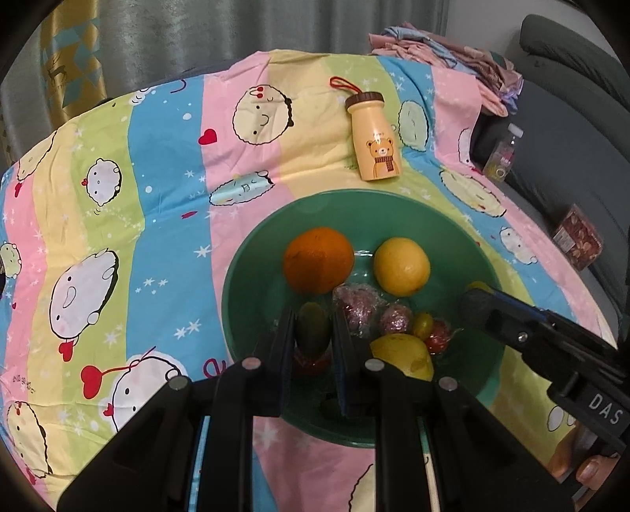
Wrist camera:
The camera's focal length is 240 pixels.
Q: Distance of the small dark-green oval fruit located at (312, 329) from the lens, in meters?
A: 0.110 m.
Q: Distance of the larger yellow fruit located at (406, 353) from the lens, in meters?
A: 0.142 m.
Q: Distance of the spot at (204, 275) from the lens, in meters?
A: 0.245 m.
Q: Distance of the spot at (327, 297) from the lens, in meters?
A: 0.221 m.
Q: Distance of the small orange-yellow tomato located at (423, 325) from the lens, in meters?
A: 0.167 m.
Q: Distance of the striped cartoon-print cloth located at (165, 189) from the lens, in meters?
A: 0.313 m.
